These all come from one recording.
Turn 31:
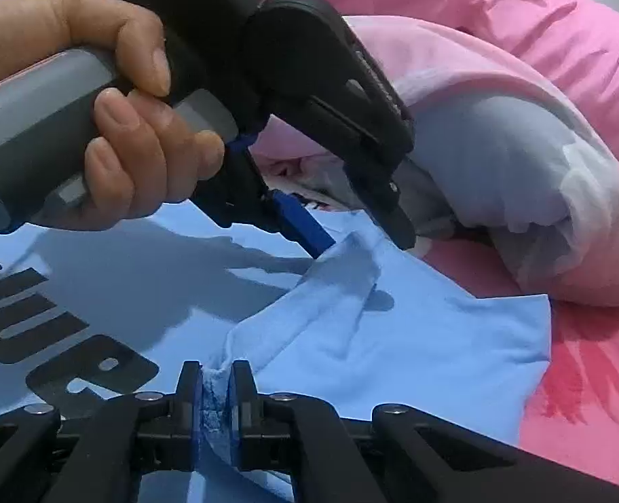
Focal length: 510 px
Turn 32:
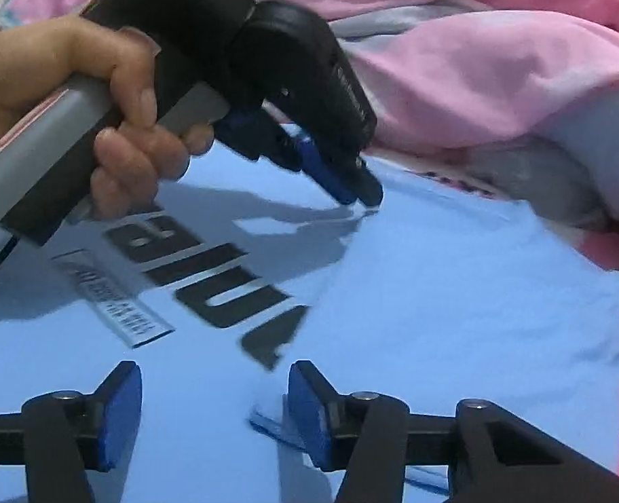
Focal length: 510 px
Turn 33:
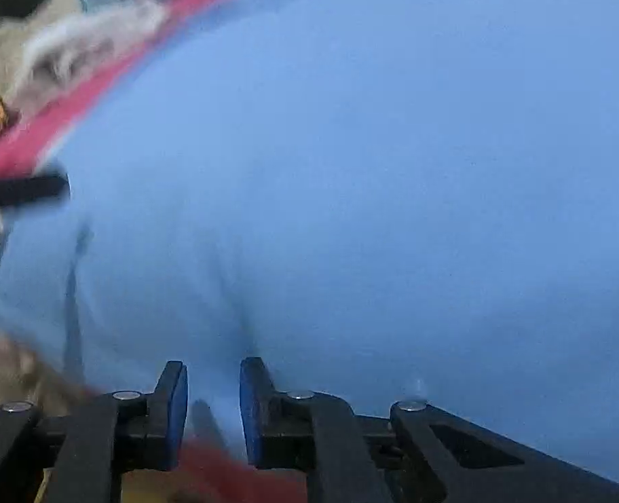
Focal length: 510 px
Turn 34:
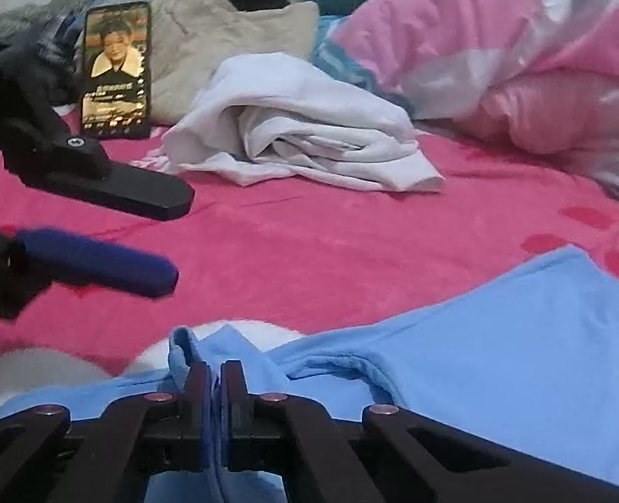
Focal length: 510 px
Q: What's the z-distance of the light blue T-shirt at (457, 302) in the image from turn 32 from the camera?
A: 0.246 metres
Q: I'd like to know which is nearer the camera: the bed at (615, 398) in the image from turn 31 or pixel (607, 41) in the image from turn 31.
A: the bed at (615, 398) in the image from turn 31
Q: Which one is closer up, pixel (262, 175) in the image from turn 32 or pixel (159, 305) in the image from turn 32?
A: pixel (159, 305) in the image from turn 32
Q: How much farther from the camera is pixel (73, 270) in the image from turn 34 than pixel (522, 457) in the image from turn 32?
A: 0.085 metres
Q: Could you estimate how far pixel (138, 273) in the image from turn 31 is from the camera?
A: 0.239 metres
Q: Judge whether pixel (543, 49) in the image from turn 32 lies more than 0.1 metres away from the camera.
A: yes
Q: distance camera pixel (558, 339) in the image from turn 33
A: 0.105 metres
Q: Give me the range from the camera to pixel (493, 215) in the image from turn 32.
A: 0.346 metres
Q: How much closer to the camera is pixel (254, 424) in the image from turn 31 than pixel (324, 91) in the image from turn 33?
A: 0.117 metres
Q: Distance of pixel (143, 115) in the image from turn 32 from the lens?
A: 0.178 metres
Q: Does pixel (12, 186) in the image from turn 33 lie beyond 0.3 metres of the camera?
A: no
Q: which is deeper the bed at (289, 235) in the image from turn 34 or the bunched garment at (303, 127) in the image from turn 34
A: the bunched garment
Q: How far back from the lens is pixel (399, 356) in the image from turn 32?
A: 0.207 metres
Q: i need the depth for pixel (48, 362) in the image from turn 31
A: 0.168 metres
